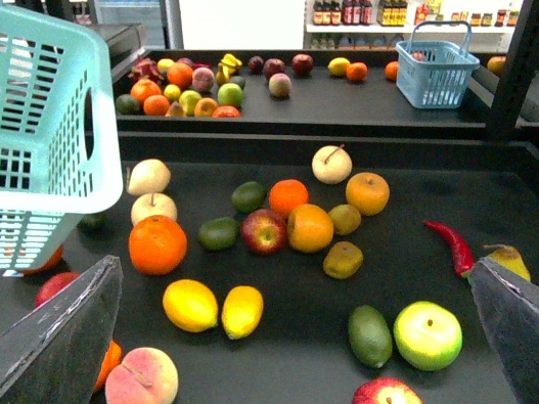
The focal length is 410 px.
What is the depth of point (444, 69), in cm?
132.3
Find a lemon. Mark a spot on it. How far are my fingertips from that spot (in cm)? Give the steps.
Where the fingertips would meet: at (292, 272), depth ~ 10.0 cm
Lemon: at (241, 312), depth ~ 57.7 cm
Ahead = object depth - fingertip depth = 57.7 - 10.0 = 47.7 cm
Right of the fingertips ~ -3.4 cm
Down from the fingertips ~ 16.4 cm
Total distance = sqrt(ahead**2 + right**2 + down**2) = sqrt(47.7**2 + (-3.4)**2 + 16.4**2) = 50.6 cm
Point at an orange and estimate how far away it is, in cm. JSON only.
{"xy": [159, 244], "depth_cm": 65.9}
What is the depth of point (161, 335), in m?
0.593
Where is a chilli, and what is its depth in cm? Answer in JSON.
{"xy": [460, 251], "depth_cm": 71.9}
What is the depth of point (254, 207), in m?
0.850
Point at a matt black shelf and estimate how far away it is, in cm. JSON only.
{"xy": [290, 371], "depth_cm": 54.4}
